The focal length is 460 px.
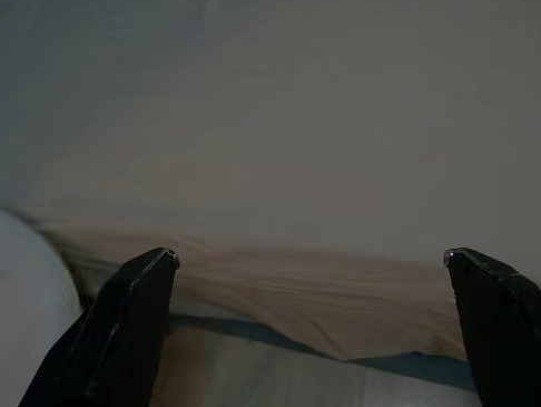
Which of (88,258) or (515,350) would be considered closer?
(515,350)

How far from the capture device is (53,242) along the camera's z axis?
1.364 feet

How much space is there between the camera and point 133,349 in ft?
0.267

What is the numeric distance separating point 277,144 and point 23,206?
23.8 centimetres

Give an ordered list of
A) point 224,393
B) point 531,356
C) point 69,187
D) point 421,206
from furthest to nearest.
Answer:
point 224,393 > point 69,187 > point 421,206 > point 531,356

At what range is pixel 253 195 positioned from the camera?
38.6 centimetres

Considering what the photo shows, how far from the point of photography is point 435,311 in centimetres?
35.0

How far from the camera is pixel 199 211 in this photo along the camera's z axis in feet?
1.276

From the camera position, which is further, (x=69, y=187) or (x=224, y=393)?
(x=224, y=393)

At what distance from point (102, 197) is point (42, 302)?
4.03 inches

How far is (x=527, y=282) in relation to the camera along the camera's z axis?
0.083 metres

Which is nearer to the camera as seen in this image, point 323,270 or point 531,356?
point 531,356

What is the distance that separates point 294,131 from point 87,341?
1.147ft

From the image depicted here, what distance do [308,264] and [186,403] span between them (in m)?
0.538

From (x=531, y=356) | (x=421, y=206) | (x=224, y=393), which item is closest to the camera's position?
(x=531, y=356)

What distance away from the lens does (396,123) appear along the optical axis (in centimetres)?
38.9

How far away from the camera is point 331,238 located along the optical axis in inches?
14.08

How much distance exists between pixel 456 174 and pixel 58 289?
337mm

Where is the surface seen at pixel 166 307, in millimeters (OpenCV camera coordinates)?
(-24, 24, 105)

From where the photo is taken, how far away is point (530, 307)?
0.252 ft

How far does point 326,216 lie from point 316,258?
0.112 ft

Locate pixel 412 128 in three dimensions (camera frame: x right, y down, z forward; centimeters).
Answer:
(12.1, -6.3, 38.4)

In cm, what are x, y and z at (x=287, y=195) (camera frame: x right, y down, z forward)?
(1.5, -0.6, 38.0)
